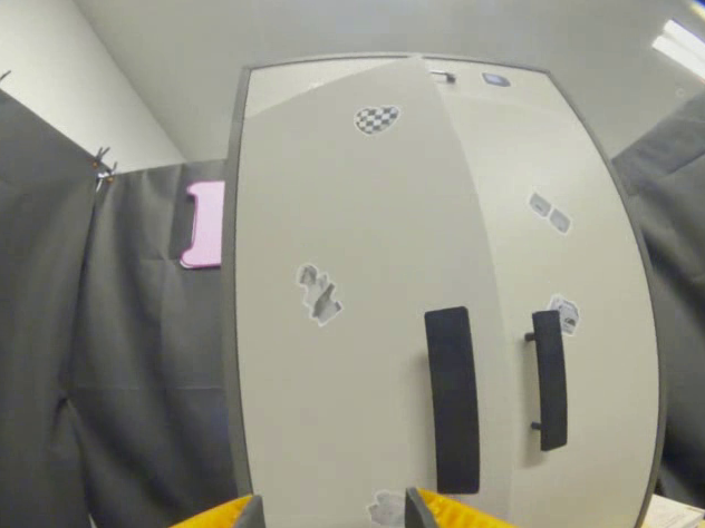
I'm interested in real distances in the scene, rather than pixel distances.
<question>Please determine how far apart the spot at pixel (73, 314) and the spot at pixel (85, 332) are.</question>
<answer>0.063m</answer>
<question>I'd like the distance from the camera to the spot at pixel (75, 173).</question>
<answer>0.746m</answer>
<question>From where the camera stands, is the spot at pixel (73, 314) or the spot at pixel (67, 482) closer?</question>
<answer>The spot at pixel (67, 482)</answer>
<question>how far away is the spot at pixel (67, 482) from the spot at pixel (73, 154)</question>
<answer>0.948m</answer>
